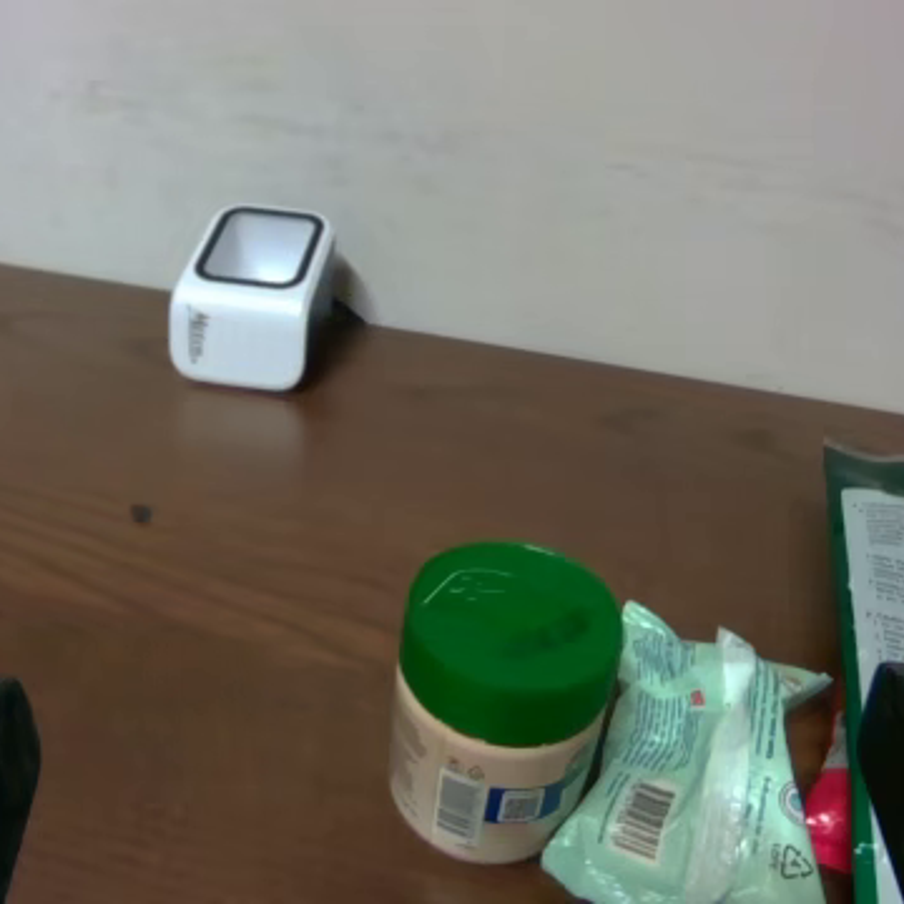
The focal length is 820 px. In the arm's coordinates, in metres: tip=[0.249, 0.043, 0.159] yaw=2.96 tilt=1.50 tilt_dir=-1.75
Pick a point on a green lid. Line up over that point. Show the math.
Green lid: pixel (513, 626)
Spot straight below the gripper: below the picture
Gap right in the picture: about 0.026 m
Gap up in the picture: about 0.116 m
Picture right, in the arm's axes = (cos(yaw), sin(yaw)) = (cos(2.96), sin(2.96)) = (-0.984, 0.181)
Picture up, in the arm's axes = (-sin(yaw), cos(yaw)) = (-0.181, -0.984)
Move = gap right * picture right + gap up * picture up = 0.026 * (-0.984, 0.181) + 0.116 * (-0.181, -0.984) = (-0.047, -0.109) m
Goal = tip + move = (0.249, 0.043) + (-0.047, -0.109) = (0.202, -0.066) m
Distance to move = sqrt((-0.047)^2 + (-0.109)^2) = 0.119 m
Lined up before the move (within 0.02 m)? 0.119 >= 0.02, so no
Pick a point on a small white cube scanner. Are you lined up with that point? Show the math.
Small white cube scanner: pixel (252, 297)
Spot straight below the gripper: below the picture
Gap right in the picture: about -0.113 m
Gap up in the picture: about 0.418 m
Picture right, in the arm's axes = (cos(yaw), sin(yaw)) = (cos(2.96), sin(2.96)) = (-0.984, 0.181)
Picture up, in the arm's axes = (-sin(yaw), cos(yaw)) = (-0.181, -0.984)
Move = gap right * picture right + gap up * picture up = -0.113 * (-0.984, 0.181) + 0.418 * (-0.181, -0.984) = (0.036, -0.432) m
Goal = tip + move = (0.249, 0.043) + (0.036, -0.432) = (0.285, -0.389) m
Distance to move = sqrt(0.036^2 + (-0.432)^2) = 0.433 m
Lined up (within 0.02 m)? 0.433 >= 0.02, so no
